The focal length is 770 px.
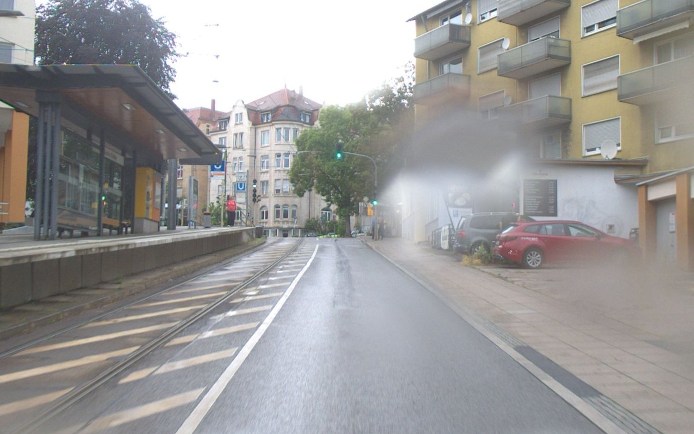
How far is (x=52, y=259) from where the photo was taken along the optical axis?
13508mm

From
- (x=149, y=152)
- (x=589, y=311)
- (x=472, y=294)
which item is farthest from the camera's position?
(x=149, y=152)

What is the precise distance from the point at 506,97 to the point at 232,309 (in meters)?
31.6

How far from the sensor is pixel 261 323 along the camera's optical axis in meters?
10.9

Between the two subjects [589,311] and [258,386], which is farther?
[589,311]

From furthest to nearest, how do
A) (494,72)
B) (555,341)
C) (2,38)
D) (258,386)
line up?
(494,72)
(2,38)
(555,341)
(258,386)

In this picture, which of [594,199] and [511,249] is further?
[594,199]

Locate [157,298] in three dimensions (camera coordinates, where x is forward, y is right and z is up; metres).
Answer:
(13.73, -3.33, -1.38)

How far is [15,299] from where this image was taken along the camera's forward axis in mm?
12056

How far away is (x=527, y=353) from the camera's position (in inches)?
341

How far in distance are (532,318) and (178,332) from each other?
5257 mm

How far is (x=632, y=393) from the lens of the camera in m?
6.66

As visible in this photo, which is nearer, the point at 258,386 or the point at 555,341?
the point at 258,386

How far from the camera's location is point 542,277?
62.4ft

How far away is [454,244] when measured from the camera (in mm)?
32836

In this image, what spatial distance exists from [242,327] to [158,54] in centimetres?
5358

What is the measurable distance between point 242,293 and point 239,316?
10.1 feet

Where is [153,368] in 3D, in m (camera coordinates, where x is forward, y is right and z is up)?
(7.45, -1.85, -1.38)

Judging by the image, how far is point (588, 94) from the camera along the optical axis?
3624 centimetres

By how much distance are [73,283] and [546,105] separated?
27403 mm

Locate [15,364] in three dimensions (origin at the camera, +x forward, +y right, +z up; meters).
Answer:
(7.68, -3.24, -1.37)

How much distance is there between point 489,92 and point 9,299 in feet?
114

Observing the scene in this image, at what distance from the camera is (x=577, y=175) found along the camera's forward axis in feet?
109
